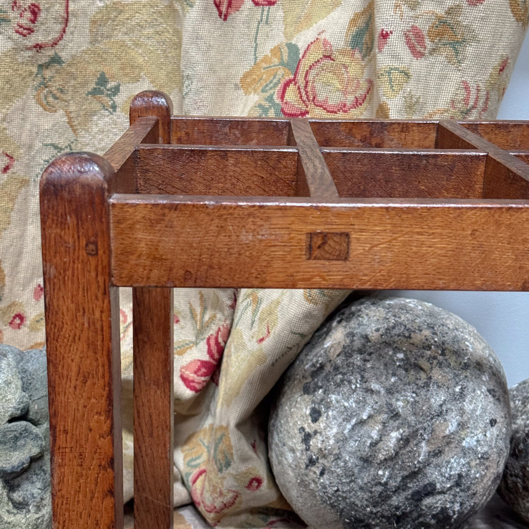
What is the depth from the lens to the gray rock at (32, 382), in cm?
91.9
